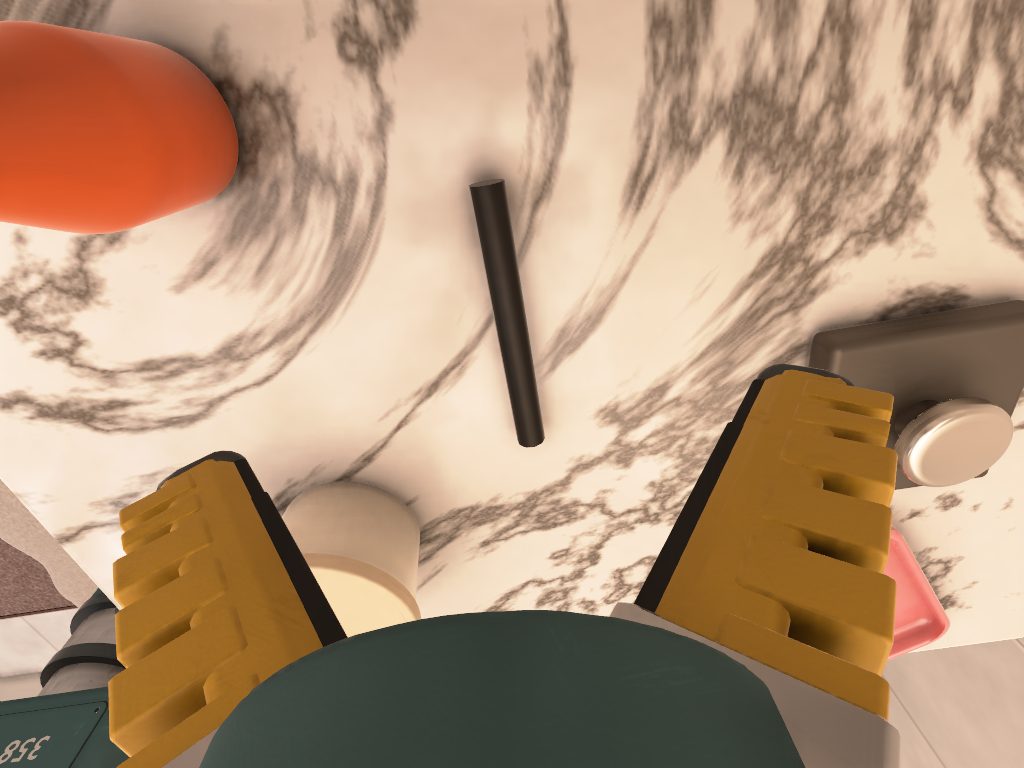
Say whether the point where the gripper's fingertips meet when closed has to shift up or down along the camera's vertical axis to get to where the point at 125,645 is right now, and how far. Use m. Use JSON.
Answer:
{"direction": "down", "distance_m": 0.017}

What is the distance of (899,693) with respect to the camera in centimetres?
76.8

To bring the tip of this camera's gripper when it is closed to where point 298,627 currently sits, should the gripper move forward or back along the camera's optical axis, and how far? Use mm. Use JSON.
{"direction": "back", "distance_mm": 49}

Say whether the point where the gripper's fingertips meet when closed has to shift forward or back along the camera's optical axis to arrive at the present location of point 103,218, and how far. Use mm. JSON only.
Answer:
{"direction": "forward", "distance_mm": 37}

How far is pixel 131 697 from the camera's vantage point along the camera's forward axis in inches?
2.39

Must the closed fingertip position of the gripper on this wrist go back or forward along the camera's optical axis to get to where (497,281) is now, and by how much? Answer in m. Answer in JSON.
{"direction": "forward", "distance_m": 0.111}

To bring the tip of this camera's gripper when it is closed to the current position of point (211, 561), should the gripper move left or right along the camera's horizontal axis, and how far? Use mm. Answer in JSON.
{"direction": "left", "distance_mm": 46}

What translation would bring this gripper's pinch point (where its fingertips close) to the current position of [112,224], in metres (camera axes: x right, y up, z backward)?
(-0.128, 0.070, -0.042)

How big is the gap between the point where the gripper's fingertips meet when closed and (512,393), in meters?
0.14

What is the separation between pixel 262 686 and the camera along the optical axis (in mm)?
46

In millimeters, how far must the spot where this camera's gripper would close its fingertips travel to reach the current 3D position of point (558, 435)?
178

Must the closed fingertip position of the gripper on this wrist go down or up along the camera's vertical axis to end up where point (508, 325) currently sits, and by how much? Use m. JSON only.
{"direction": "up", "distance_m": 0.047}

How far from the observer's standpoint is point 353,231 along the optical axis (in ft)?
0.75

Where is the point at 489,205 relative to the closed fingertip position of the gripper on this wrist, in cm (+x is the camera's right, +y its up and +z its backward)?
(-0.7, 9.5, -9.3)

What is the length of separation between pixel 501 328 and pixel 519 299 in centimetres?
1.7

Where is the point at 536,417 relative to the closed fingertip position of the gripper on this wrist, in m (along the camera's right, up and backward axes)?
(0.016, 0.000, -0.152)

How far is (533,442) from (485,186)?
13.6 centimetres

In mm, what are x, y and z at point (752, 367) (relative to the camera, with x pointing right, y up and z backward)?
(135, 9, -274)

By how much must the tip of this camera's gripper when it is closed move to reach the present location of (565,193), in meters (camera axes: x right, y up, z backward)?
(0.027, 0.106, -0.107)
